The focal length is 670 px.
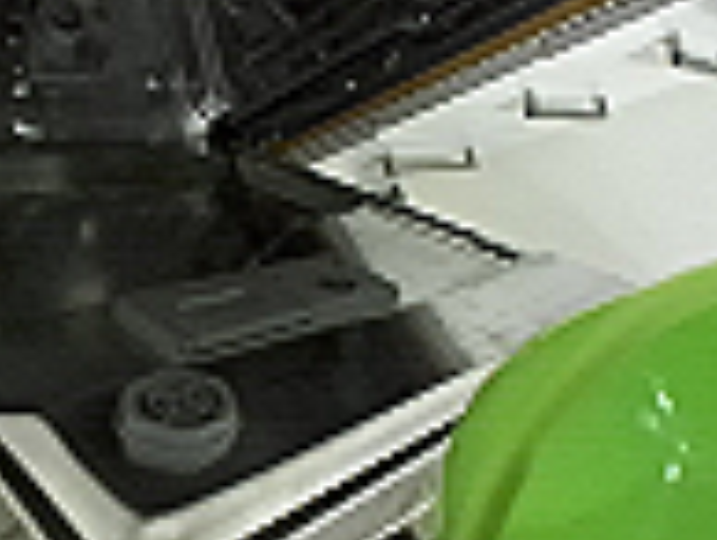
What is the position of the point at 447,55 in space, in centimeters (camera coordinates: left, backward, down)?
(-9.9, -77.1, -24.4)

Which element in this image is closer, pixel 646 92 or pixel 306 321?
pixel 306 321

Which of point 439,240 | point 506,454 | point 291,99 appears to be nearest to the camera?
point 506,454

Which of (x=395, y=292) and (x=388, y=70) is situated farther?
(x=388, y=70)

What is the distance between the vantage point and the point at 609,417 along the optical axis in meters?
0.176

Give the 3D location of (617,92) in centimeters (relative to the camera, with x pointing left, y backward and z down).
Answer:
(-39.0, -104.5, -26.9)

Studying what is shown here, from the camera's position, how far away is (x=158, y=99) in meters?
1.001

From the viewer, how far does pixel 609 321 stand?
153mm

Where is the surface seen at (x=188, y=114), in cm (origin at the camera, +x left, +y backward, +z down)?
(26.3, -102.5, -24.0)

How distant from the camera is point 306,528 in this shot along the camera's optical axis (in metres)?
0.299

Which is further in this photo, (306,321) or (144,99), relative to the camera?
(144,99)

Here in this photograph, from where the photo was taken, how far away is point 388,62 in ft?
2.679

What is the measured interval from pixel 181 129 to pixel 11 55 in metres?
0.257

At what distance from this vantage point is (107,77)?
37.25 inches

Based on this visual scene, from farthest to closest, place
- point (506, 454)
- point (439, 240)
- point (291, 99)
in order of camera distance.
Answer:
point (291, 99) → point (439, 240) → point (506, 454)

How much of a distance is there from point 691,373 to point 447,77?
0.646 meters

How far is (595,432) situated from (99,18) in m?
0.978

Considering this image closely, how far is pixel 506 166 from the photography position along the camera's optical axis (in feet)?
4.409

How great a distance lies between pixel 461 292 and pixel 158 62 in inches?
26.59

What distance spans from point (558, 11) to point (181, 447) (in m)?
0.586

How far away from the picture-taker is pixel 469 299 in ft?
1.810

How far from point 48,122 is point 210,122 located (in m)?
0.245

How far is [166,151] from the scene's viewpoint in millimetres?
925
